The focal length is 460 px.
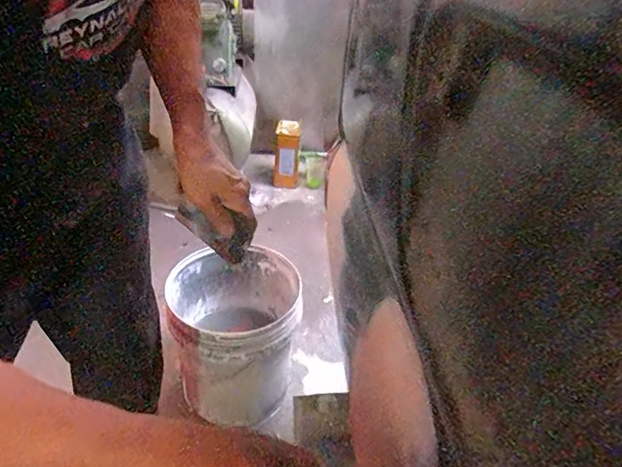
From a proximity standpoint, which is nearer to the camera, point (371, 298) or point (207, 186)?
point (371, 298)

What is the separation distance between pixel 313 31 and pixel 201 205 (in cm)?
165.0

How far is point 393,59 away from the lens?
0.49m

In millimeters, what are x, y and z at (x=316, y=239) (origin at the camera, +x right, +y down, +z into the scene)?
(17, 24, 1807)

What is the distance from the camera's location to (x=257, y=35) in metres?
2.03

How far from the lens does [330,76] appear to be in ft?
6.58

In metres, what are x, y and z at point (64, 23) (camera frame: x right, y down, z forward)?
(-0.142, -0.121, 0.246)

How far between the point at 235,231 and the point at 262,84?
5.578 feet

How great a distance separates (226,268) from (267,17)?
4.429ft

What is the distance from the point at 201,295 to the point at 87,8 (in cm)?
93.8

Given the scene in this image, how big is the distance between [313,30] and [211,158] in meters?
1.64

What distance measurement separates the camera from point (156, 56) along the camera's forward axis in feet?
1.54

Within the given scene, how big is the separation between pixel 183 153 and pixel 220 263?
625 millimetres

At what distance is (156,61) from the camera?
0.47 meters

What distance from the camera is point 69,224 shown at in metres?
0.41

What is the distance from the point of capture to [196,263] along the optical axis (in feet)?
3.56

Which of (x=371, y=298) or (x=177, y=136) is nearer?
(x=371, y=298)

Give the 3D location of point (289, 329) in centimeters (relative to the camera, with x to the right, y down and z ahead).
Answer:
(-4.8, 19.9, 98.1)

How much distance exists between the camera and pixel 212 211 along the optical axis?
0.54 meters

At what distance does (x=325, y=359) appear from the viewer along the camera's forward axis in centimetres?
127.5
